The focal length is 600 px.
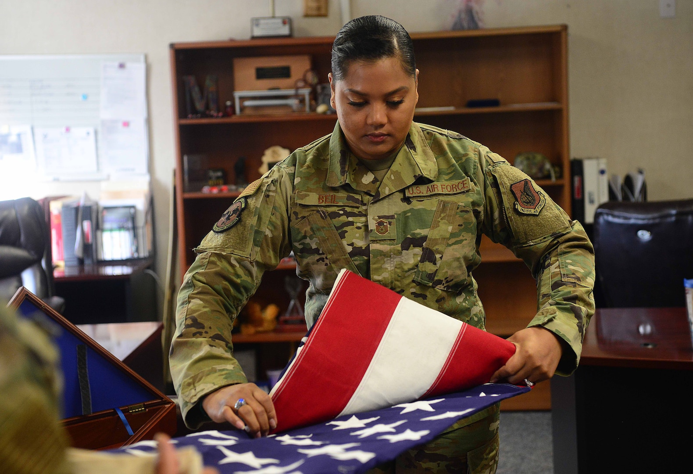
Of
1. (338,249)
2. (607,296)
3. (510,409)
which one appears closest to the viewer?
(338,249)

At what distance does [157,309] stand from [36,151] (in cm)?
124

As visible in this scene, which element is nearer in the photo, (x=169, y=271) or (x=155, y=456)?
(x=155, y=456)

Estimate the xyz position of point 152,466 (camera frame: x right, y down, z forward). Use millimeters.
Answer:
(-164, 195, 506)

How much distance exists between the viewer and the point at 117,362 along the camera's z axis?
1133 mm

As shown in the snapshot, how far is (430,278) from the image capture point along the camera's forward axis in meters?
1.24

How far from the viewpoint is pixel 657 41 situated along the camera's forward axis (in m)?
3.53

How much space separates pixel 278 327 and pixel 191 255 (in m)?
0.70

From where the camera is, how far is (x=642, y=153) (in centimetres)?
360

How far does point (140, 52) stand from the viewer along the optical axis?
366 centimetres

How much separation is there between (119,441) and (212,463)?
17.5 inches

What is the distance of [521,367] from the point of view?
3.33 feet

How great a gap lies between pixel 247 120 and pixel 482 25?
4.88ft

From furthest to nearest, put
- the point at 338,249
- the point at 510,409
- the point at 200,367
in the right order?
the point at 510,409, the point at 338,249, the point at 200,367

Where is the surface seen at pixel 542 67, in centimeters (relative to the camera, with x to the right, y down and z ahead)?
(115, -99, 349)

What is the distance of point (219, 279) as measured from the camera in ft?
3.67

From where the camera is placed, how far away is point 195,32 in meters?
3.64

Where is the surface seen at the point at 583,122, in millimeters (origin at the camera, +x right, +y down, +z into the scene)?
(1431, -691, 3607)

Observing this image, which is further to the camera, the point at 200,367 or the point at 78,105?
the point at 78,105

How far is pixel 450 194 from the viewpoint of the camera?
127 cm

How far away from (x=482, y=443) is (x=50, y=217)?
3151 mm

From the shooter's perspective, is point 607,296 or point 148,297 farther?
point 148,297

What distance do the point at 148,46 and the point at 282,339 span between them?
1966 millimetres
